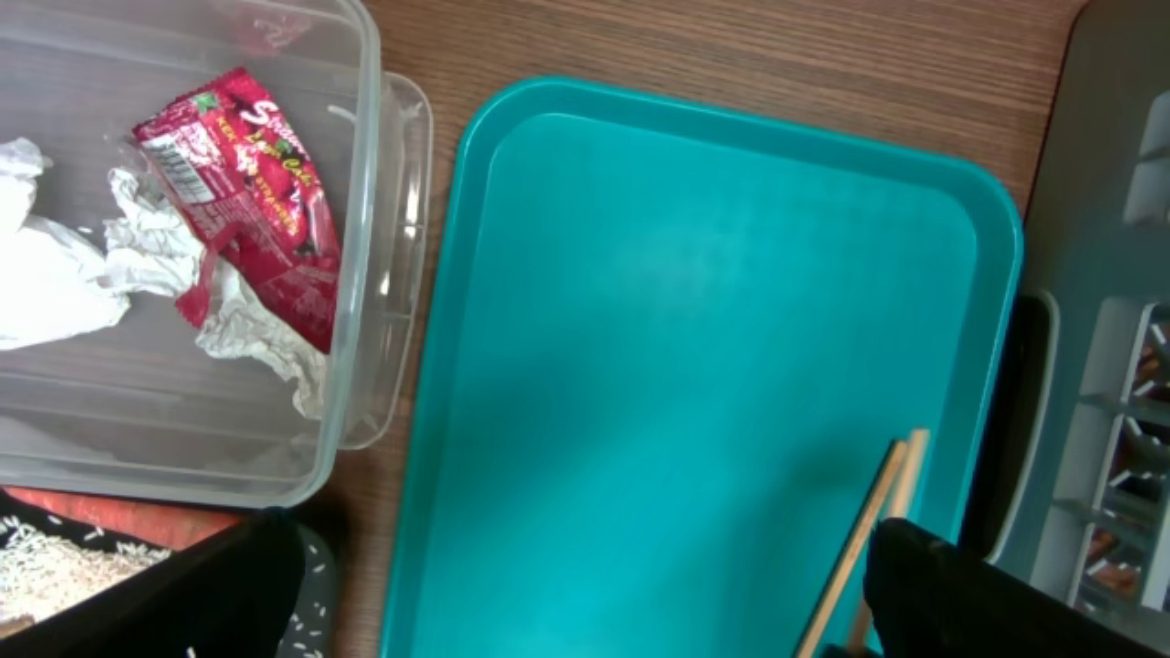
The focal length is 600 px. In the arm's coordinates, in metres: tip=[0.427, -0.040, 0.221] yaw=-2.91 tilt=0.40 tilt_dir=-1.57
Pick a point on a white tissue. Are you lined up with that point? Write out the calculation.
White tissue: at (59, 302)
Going straight down, the gripper lands at: (545, 366)
Error right in the image ≈ -0.229 m
Error up in the image ≈ 0.034 m
Image right, in the arm's axes = (cos(yaw), sin(yaw)) = (cos(-2.91), sin(-2.91)) = (-0.973, -0.230)
Image up, in the arm's axes = (-sin(yaw), cos(yaw)) = (0.230, -0.973)
Move = error right · image right + error up · image up = -0.229 · (-0.973, -0.230) + 0.034 · (0.230, -0.973) = (0.231, 0.020) m
Goal = tip + move = (0.427, -0.040) + (0.231, 0.020) = (0.658, -0.020) m
Length of the move = √(0.231² + 0.020²) = 0.232 m
Lined up (within 0.02 m)? 0.232 ≥ 0.02, so no
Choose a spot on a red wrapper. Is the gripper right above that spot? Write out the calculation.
Red wrapper: at (222, 145)
Going straight down, the gripper lands at: (545, 366)
Error right in the image ≈ -0.150 m
Error up in the image ≈ 0.106 m
Image right, in the arm's axes = (cos(yaw), sin(yaw)) = (cos(-2.91), sin(-2.91)) = (-0.973, -0.230)
Image up, in the arm's axes = (-sin(yaw), cos(yaw)) = (0.230, -0.973)
Move = error right · image right + error up · image up = -0.150 · (-0.973, -0.230) + 0.106 · (0.230, -0.973) = (0.170, -0.069) m
Goal = tip + move = (0.427, -0.040) + (0.170, -0.069) = (0.597, -0.109) m
Length of the move = √(0.170² + (-0.069)²) = 0.183 m
Lined up (within 0.02 m)? 0.183 ≥ 0.02, so no
